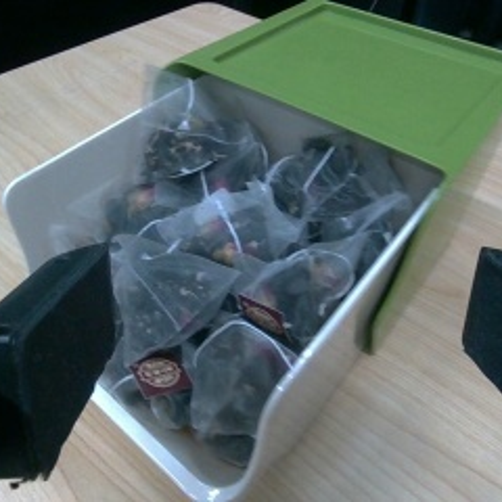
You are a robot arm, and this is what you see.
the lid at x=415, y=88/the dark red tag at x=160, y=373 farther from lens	lid
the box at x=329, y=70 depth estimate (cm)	22.3
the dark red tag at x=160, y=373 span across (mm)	17
